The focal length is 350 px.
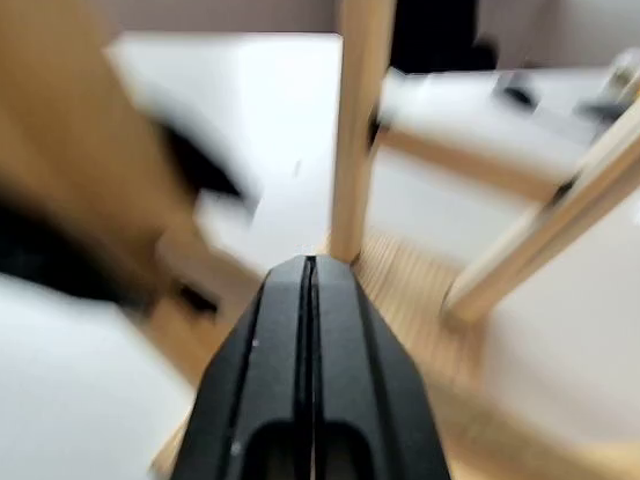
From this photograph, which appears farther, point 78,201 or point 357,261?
point 357,261

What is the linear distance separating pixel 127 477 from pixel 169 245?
15.3 centimetres

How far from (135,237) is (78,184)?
21mm

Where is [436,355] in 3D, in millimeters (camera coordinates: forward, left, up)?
(261, -87, -87)

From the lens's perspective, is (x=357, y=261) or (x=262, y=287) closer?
(x=262, y=287)

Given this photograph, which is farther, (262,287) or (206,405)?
(262,287)

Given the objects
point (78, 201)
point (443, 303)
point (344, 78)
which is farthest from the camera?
point (443, 303)

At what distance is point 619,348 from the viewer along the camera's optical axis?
0.980 ft

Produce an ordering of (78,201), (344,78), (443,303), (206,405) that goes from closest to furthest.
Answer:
(206,405), (78,201), (344,78), (443,303)

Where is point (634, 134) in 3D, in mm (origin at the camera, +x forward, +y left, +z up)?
(153, -137, 46)

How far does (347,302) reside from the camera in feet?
0.246

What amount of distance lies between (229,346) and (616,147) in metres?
0.191

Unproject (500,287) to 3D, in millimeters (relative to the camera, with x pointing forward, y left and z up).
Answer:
(238, -123, -32)

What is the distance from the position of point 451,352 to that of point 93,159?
260mm

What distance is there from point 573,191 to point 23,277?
0.219m

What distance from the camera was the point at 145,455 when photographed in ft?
0.621

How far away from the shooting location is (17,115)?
0.067 m

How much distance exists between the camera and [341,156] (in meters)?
0.224

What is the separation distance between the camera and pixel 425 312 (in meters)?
0.287

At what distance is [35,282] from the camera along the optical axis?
78 mm

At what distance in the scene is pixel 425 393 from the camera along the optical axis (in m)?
0.061

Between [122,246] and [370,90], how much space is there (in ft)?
0.522

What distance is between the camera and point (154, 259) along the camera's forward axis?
4.12 inches
